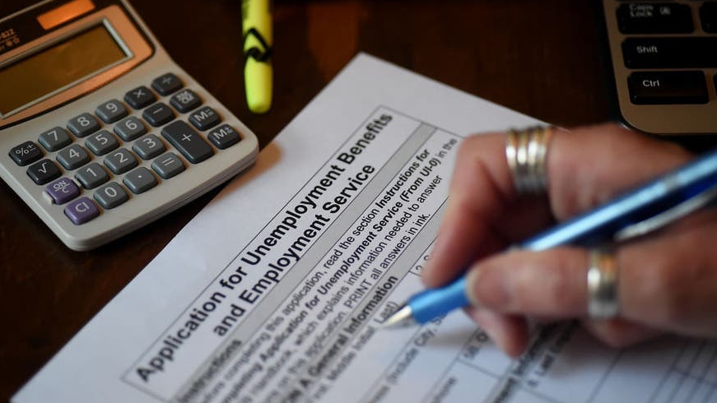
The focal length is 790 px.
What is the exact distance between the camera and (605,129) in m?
0.37

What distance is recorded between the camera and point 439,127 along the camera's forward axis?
0.50 m

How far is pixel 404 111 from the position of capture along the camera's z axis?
51cm

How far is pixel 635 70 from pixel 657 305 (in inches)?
8.3

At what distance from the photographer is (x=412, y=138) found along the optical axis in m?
0.50

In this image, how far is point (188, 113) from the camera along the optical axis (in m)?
0.49

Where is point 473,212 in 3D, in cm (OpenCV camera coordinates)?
(6, 1, 39)

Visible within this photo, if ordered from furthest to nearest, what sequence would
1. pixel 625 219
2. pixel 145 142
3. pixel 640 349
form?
1. pixel 145 142
2. pixel 640 349
3. pixel 625 219

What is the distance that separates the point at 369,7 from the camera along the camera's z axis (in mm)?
568

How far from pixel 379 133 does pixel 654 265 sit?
0.74 ft

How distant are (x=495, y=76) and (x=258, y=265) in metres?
0.21

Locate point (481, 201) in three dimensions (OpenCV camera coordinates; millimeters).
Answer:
(60, 0, 386)

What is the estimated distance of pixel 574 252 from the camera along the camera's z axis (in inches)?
12.7

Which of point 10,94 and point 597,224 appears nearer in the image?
point 597,224

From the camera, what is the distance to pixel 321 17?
562mm

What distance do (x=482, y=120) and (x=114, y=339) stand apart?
255mm

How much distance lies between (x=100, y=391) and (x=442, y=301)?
0.56ft

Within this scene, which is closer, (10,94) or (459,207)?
(459,207)

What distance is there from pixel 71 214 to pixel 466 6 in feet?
1.01

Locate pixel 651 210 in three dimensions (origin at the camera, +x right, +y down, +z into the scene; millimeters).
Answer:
(121, 4, 328)

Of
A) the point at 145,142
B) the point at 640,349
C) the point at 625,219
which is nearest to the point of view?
the point at 625,219

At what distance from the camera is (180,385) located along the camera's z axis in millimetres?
386

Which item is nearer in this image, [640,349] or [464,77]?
[640,349]
